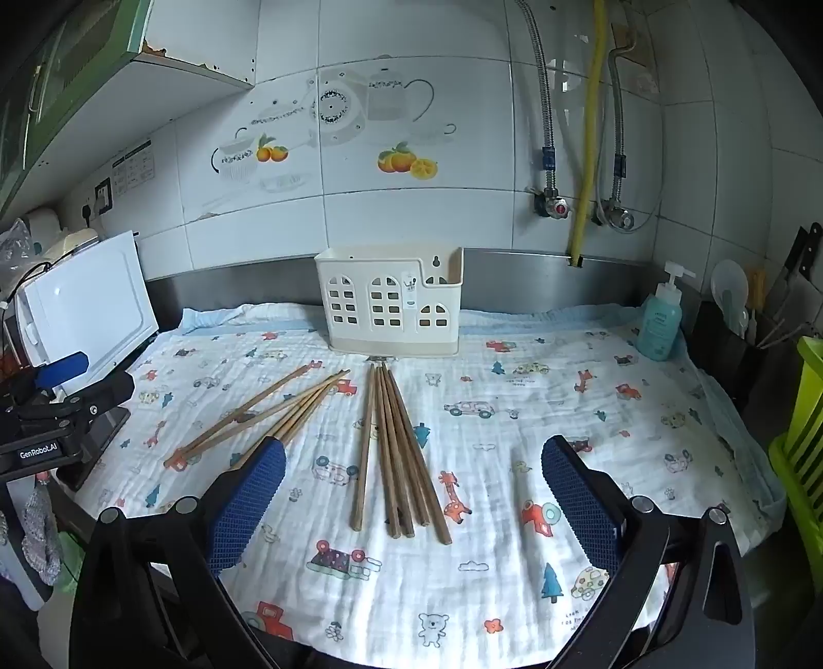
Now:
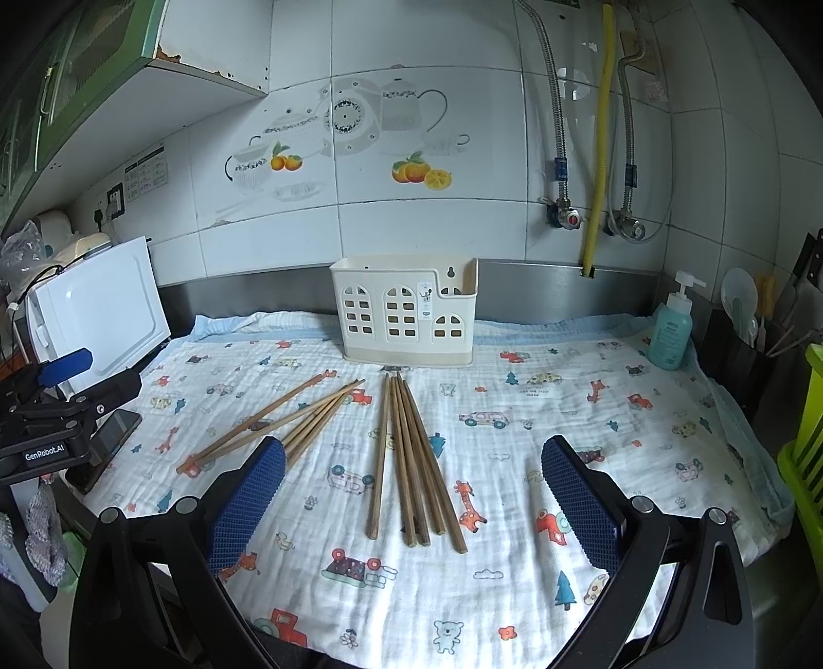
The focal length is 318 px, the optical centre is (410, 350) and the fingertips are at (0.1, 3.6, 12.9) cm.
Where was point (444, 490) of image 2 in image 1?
[429, 481]
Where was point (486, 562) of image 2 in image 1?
[471, 554]
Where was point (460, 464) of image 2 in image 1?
[445, 455]
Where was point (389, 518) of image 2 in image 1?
[373, 510]
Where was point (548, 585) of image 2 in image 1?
[534, 578]
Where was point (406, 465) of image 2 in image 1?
[390, 456]
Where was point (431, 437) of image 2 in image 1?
[416, 427]
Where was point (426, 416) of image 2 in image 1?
[410, 406]
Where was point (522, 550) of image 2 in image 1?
[508, 542]
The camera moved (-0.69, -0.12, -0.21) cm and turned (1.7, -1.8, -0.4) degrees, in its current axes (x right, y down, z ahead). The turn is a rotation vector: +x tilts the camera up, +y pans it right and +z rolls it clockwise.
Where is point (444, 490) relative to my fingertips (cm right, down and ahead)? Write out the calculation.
In image 1: (429, 481)
Lens distortion: small
Corrected for the turn = (429, 481) rotated by (-1.7, 1.8, 0.4) degrees = (438, 493)
Disparity in x = 438 - 444 = -6 px, too small to triangulate
Depth ≈ 26.1 cm
Right of the camera ≈ 3.1 cm
Down from the camera ≈ 12.4 cm
From the fingertips = (right, down, depth) - fingertips = (3.1, 12.4, 26.1) - (0.1, 3.6, 12.9) = (3.0, 8.8, 13.2) cm
Would the fingertips close on that exact spot? no
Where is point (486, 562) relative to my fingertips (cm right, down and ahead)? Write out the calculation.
In image 1: (471, 554)
Lens distortion: too large to triangulate
Depth ≈ 20.0 cm
Right of the camera ≈ 5.9 cm
Down from the camera ≈ 16.4 cm
From the fingertips = (right, down, depth) - fingertips = (5.9, 16.4, 20.0) - (0.1, 3.6, 12.9) = (5.8, 12.8, 7.1) cm
Would the fingertips close on that exact spot? no
